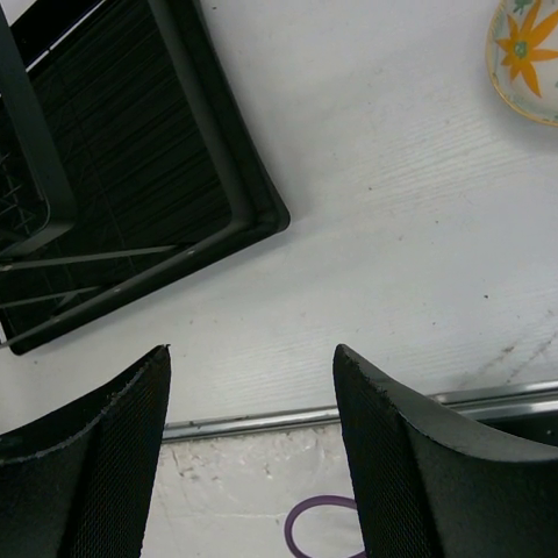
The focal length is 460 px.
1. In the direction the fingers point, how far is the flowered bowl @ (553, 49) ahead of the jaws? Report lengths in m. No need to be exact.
About 0.27m
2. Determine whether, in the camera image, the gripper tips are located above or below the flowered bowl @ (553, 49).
Below
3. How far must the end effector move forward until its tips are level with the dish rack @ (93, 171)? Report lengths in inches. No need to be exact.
About 14in
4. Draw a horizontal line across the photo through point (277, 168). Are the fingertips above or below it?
Below
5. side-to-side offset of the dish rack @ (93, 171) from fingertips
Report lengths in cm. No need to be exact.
Left 19cm
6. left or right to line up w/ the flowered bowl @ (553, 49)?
Right
